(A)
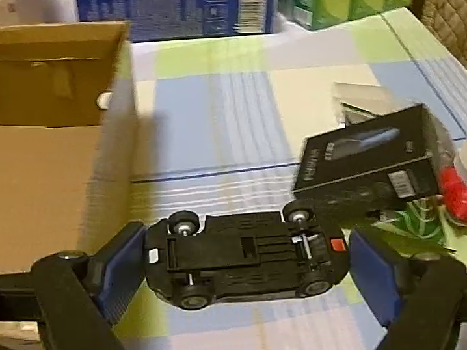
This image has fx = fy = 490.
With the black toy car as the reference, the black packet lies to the right in the picture.
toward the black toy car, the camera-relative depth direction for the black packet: closer
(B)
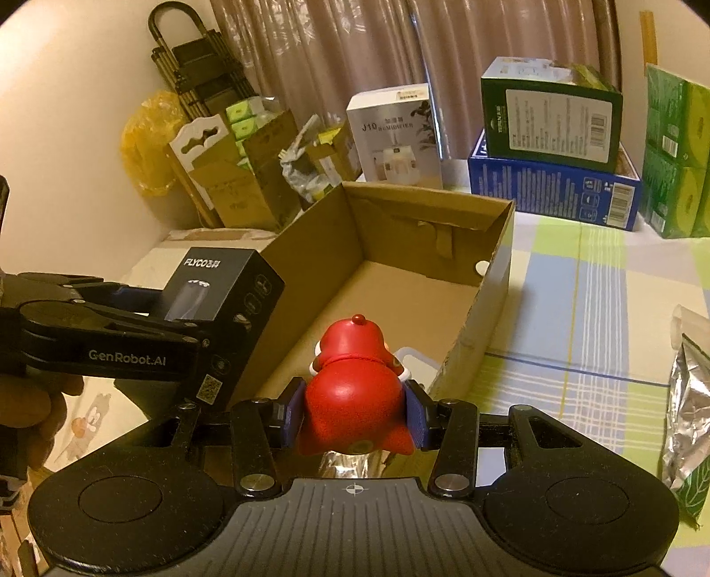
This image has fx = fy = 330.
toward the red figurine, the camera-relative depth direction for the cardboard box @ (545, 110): closer
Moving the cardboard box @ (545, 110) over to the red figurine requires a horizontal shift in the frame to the left.
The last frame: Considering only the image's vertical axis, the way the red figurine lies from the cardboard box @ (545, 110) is down.
